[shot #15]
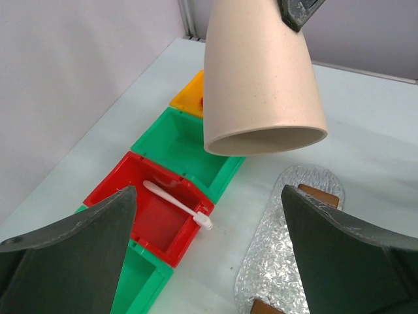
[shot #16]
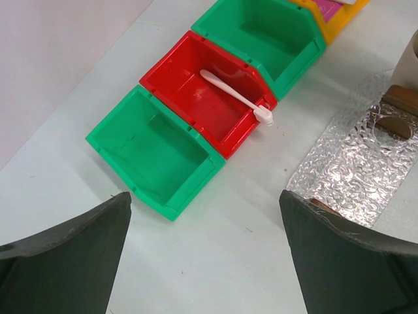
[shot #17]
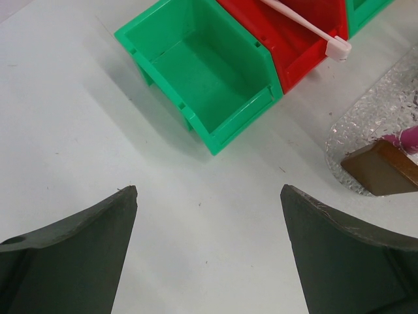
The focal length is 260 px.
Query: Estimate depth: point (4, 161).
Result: 35.3 cm
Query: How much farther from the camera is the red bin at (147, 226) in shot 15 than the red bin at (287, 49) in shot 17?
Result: 9.2 cm
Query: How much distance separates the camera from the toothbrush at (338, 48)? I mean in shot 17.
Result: 30.7 cm
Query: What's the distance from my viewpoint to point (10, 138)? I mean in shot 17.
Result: 36.0 cm
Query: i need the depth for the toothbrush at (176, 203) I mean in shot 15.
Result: 43.8 cm
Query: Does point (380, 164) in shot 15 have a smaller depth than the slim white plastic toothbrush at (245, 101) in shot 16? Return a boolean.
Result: false
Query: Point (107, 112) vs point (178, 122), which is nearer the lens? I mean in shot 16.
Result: point (178, 122)
